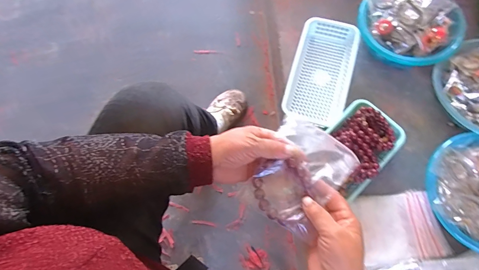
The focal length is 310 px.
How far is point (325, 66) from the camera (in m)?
0.701
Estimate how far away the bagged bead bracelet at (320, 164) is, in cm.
40.2
